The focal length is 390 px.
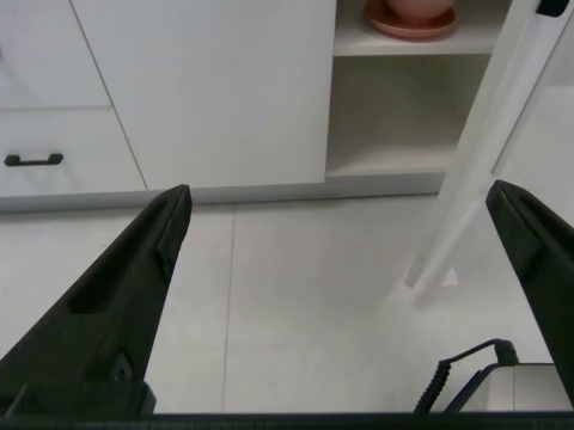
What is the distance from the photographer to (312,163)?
2.755 feet

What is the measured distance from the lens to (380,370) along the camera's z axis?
0.703 meters

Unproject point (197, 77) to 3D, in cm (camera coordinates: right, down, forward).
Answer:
(-14.8, -23.4, 68.9)

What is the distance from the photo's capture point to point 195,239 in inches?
35.83

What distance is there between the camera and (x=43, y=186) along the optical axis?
0.869m

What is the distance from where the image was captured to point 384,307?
30.85 inches

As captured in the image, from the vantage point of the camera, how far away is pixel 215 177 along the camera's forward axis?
33.59 inches

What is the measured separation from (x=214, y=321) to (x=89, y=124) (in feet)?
1.432

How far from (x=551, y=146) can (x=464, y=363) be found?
2.633ft

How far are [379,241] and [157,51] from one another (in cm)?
57.9

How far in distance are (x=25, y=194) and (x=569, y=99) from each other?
5.364 ft

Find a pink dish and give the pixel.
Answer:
[413,18]

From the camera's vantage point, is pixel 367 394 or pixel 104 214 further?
pixel 104 214

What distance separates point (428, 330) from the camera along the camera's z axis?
748mm

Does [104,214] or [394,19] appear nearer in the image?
[394,19]

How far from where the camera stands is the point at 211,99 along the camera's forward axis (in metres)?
0.720

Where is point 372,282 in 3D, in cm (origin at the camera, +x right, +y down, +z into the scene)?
(18.4, 14.4, 82.2)
